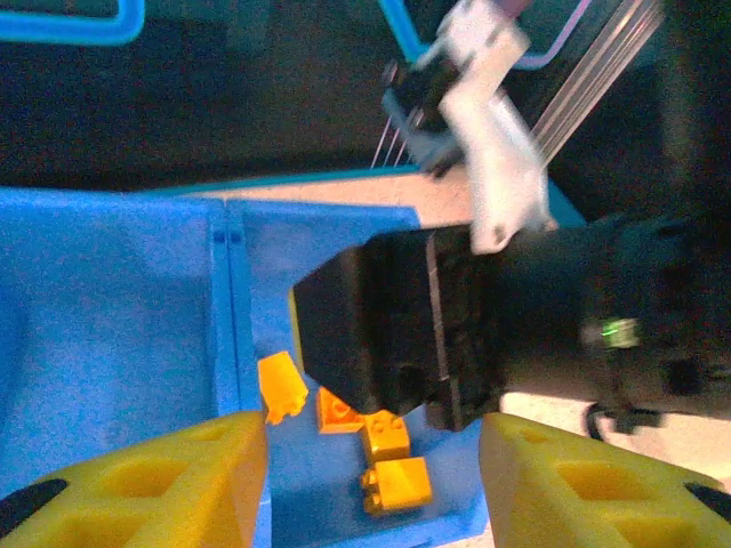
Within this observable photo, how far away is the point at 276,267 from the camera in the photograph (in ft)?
1.244

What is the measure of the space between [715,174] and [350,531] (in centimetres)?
31.5

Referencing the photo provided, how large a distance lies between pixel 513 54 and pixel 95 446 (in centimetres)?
33.5

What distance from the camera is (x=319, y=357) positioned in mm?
168

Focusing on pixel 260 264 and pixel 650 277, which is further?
pixel 260 264

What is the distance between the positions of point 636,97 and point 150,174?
0.587 meters

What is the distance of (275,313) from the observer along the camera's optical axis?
39.8cm

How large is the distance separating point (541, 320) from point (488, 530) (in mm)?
289

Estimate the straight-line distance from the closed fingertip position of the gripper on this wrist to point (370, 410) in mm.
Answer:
65

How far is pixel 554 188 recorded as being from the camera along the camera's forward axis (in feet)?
2.262

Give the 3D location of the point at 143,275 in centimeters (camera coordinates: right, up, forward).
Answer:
(-18.0, -0.2, 36.0)

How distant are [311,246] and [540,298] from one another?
259 mm

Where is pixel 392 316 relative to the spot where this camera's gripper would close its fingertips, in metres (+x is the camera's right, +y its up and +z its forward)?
(0.007, 0.021, 0.046)

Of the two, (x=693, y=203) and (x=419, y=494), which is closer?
(x=693, y=203)

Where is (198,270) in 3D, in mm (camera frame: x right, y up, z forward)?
(-136, 3, 360)

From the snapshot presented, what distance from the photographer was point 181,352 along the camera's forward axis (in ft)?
1.155

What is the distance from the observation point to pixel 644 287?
11.1 cm

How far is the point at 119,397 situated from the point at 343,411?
16.4cm

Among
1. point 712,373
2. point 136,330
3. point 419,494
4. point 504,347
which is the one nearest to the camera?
point 712,373

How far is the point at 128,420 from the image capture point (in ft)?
1.026

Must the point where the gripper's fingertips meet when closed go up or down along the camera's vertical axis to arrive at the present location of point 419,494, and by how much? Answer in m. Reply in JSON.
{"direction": "down", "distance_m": 0.123}

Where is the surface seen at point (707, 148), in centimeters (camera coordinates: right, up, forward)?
(7.2, 2.6, 9.3)

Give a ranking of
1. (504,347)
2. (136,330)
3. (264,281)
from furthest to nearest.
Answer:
(264,281)
(136,330)
(504,347)

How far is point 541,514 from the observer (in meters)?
0.062

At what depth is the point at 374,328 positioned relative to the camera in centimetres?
15.3

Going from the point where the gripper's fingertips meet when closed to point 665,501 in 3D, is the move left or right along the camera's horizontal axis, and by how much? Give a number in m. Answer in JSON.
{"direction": "right", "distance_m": 0.038}

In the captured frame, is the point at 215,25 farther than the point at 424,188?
No
